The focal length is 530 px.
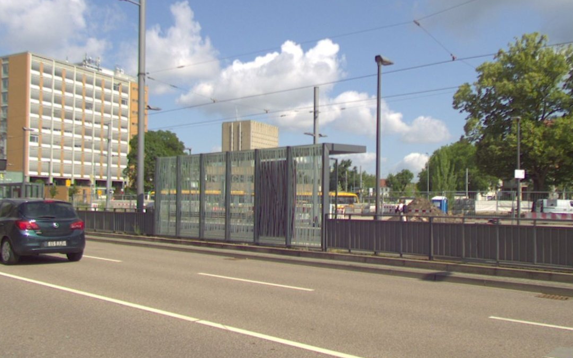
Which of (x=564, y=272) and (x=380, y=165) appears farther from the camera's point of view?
(x=380, y=165)

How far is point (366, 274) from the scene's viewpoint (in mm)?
11674

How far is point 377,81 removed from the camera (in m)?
12.5

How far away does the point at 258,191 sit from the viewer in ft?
48.5

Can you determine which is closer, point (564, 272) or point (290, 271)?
point (564, 272)

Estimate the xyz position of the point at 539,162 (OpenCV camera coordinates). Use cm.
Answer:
(2684, -171, 5598)

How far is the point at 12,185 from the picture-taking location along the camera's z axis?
2245 inches

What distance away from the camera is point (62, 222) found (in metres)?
11.1

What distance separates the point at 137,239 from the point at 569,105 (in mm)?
55860

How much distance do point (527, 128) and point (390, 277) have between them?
5232 centimetres

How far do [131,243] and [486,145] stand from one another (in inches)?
2060

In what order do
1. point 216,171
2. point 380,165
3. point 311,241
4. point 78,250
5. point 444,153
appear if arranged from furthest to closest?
point 444,153, point 216,171, point 311,241, point 380,165, point 78,250

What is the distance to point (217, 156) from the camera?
16.5 meters

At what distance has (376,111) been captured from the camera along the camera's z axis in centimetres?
1244

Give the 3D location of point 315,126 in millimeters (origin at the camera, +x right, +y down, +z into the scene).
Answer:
(1483, -2615, 26993)

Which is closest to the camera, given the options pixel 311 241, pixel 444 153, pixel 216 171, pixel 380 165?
pixel 380 165

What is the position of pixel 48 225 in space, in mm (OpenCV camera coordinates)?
(-4887, 934, 10848)

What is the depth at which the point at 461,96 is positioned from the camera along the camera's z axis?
6557 cm

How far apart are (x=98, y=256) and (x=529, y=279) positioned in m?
8.89

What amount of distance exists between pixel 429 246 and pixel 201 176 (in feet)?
25.6

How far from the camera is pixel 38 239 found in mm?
10680

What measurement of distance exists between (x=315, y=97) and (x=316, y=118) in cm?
104
